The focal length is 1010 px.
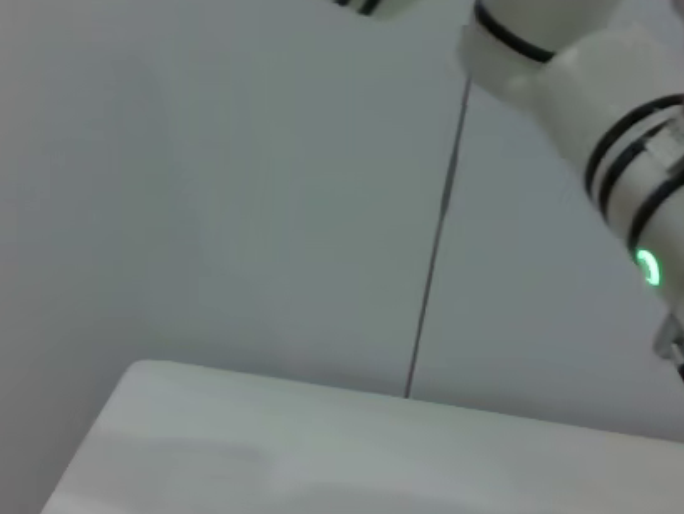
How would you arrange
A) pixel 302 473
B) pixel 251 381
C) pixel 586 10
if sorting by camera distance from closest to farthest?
pixel 586 10, pixel 302 473, pixel 251 381

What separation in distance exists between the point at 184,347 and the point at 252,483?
0.24m

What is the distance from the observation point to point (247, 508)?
57.7 centimetres

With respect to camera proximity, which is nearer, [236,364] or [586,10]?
[586,10]

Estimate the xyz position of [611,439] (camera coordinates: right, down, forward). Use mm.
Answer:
(217, 147, 825)

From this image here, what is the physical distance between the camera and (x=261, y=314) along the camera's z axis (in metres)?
0.83

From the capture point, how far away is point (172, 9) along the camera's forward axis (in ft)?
2.50

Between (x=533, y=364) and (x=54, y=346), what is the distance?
15.54 inches

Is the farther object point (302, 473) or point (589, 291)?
point (589, 291)

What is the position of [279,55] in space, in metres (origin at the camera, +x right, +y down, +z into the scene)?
(-0.048, -0.155, 0.774)

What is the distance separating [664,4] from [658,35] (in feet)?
0.08

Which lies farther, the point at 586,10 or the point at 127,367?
the point at 127,367

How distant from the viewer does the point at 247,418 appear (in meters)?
0.72

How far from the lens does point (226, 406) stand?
73.3cm

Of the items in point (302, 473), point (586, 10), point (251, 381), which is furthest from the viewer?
point (251, 381)

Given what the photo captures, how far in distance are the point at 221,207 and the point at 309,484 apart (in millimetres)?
263

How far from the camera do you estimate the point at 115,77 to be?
0.77m

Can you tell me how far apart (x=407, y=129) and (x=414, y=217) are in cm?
7.2

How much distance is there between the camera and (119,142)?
78.5 centimetres

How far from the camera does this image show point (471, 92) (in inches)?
31.03

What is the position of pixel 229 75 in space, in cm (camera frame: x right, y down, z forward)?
(-8.7, -14.0, 77.7)

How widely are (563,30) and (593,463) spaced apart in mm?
377

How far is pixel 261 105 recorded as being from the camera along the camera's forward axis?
78.4cm
